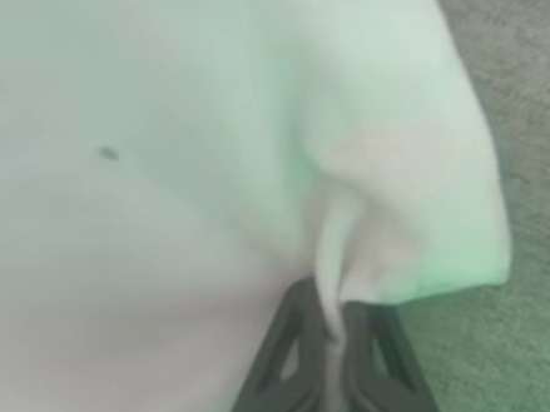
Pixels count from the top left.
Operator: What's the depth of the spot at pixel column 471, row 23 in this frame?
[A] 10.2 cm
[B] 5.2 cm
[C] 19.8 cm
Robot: A
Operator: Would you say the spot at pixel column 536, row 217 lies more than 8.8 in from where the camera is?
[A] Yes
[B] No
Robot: B
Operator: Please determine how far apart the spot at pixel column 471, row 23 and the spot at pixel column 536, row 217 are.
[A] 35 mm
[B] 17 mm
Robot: A
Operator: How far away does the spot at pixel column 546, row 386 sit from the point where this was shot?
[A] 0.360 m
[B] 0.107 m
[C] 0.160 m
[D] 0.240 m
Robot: B
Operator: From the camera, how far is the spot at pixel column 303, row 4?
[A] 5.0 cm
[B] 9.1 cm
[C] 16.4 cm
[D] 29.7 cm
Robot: B
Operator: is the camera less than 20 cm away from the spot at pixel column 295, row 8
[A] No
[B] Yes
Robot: B
